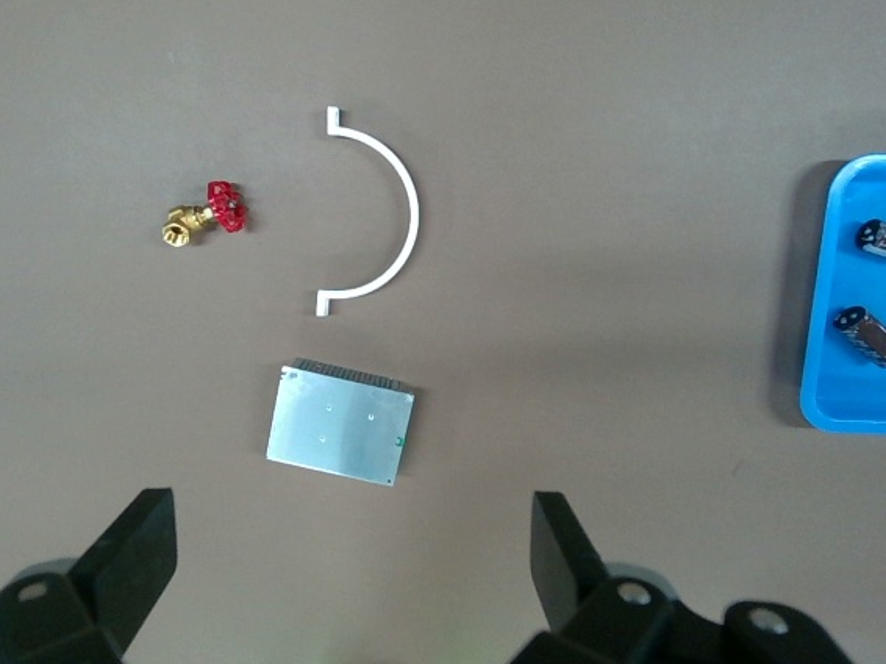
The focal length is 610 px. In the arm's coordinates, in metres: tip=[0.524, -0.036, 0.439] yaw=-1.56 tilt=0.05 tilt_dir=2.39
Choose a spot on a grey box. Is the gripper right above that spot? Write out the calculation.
Grey box: at (342, 417)
Going straight down, the gripper lands at: (397, 301)
Offset right in the picture ≈ -0.054 m
Offset up in the picture ≈ -0.108 m
Picture right, in the arm's axes = (cos(yaw), sin(yaw)) = (cos(-1.56), sin(-1.56)) = (0.011, -1.000)
Picture up, in the arm's axes = (-sin(yaw), cos(yaw)) = (1.000, 0.011)
Move = offset right * picture right + offset up * picture up = -0.054 * (0.011, -1.000) + (-0.108) * (1.000, 0.011) = (-0.109, 0.053) m
New position = tip + move = (0.524, -0.036) + (-0.109, 0.053) = (0.415, 0.017) m
Distance to move = sqrt((-0.109)^2 + 0.053^2) = 0.121 m
Lined up (within 0.02 m)? 0.121 >= 0.02, so no
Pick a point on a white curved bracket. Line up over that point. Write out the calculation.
White curved bracket: at (325, 296)
Going straight down, the gripper lands at: (397, 301)
Offset right in the picture ≈ -0.069 m
Offset up in the picture ≈ 0.010 m
Picture right, in the arm's axes = (cos(yaw), sin(yaw)) = (cos(-1.56), sin(-1.56)) = (0.011, -1.000)
Picture up, in the arm's axes = (-sin(yaw), cos(yaw)) = (1.000, 0.011)
Move = offset right * picture right + offset up * picture up = -0.069 * (0.011, -1.000) + 0.010 * (1.000, 0.011) = (0.009, 0.069) m
New position = tip + move = (0.524, -0.036) + (0.009, 0.069) = (0.533, 0.033) m
Distance to move = sqrt(0.009^2 + 0.069^2) = 0.070 m
Lined up already (within 0.02 m)? 0.070 >= 0.02, so no
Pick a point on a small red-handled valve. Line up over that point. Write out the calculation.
Small red-handled valve: at (227, 211)
Going straight down, the gripper lands at: (397, 301)
Offset right in the picture ≈ -0.155 m
Offset up in the picture ≈ 0.093 m
Picture right, in the arm's axes = (cos(yaw), sin(yaw)) = (cos(-1.56), sin(-1.56)) = (0.011, -1.000)
Picture up, in the arm's axes = (-sin(yaw), cos(yaw)) = (1.000, 0.011)
Move = offset right * picture right + offset up * picture up = -0.155 * (0.011, -1.000) + 0.093 * (1.000, 0.011) = (0.091, 0.156) m
New position = tip + move = (0.524, -0.036) + (0.091, 0.156) = (0.615, 0.120) m
Distance to move = sqrt(0.091^2 + 0.156^2) = 0.181 m
Lined up already (within 0.02 m)? 0.181 >= 0.02, so no
